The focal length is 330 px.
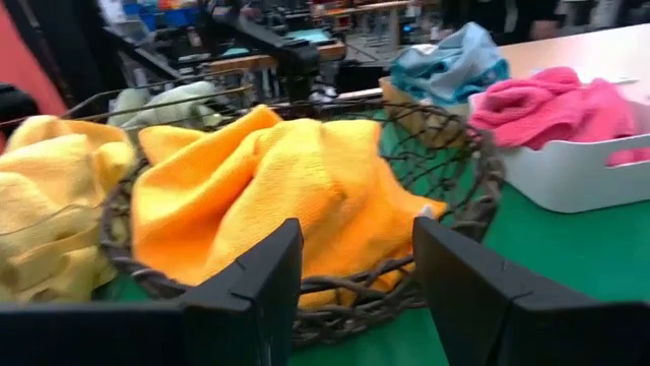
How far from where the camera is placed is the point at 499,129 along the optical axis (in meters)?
0.39

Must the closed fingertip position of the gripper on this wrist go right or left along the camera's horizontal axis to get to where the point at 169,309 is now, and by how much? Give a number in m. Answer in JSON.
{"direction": "left", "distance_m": 0.027}

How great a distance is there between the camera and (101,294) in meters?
0.32

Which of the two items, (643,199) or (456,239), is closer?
(456,239)

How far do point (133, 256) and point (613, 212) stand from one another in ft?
1.47

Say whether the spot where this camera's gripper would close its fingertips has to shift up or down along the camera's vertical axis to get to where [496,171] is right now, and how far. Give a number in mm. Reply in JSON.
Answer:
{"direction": "up", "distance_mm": 27}

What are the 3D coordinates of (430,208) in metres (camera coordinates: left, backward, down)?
(-0.088, -0.275, 0.021)

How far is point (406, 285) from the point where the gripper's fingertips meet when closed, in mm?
80

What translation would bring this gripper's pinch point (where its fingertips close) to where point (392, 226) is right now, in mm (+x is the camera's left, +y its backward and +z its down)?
(-42, -147, 14)

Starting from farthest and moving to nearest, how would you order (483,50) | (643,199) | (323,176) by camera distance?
(483,50), (643,199), (323,176)

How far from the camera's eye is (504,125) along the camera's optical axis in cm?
38.2

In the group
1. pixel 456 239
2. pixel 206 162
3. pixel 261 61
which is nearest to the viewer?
pixel 456 239

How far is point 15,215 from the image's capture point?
280 millimetres

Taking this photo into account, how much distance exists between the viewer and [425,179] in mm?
370

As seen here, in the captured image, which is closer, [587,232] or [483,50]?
[587,232]

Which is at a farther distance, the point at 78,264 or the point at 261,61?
the point at 261,61

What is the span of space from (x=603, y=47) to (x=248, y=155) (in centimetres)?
113.0

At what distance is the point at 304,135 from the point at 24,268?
0.854 feet

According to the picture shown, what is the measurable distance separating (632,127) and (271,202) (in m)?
0.38

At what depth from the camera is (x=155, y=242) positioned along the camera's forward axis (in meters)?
0.25

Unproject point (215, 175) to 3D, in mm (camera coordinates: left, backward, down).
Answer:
(87, -265, -7)

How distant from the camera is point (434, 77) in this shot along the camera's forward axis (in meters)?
0.55

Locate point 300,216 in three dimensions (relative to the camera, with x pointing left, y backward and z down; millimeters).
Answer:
(15, -208, 20)

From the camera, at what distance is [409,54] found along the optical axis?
1.834ft

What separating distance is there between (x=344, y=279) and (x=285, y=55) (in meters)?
0.60

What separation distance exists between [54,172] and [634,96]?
842 millimetres

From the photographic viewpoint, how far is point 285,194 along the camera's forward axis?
0.22 metres
